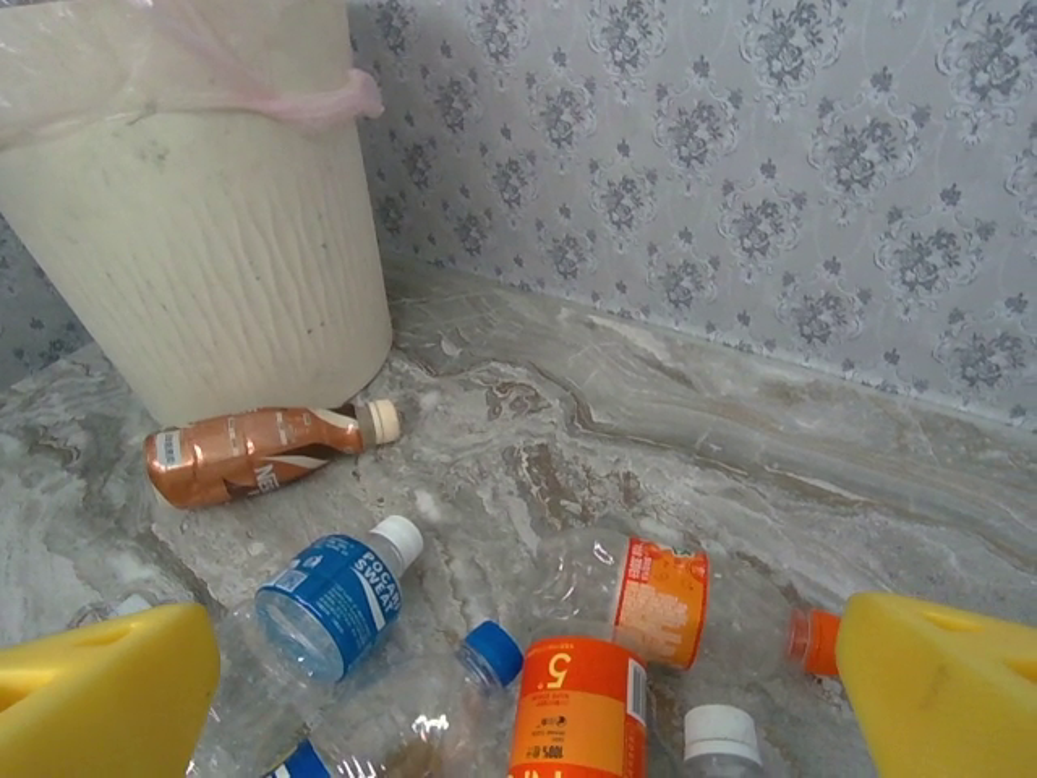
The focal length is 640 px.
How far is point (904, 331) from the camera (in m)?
0.467
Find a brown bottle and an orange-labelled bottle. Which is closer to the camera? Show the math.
Brown bottle: pixel (245, 456), depth ≈ 41.3 cm
Orange-labelled bottle: pixel (584, 713), depth ≈ 25.8 cm
Depths: 25.8 < 41.3
Closer to the camera: orange-labelled bottle
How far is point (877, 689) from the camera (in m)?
0.084
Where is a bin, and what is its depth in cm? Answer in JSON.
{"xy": [196, 243], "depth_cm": 36.9}
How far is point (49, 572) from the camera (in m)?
0.411
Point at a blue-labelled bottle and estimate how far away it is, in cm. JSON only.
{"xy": [332, 602], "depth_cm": 30.4}
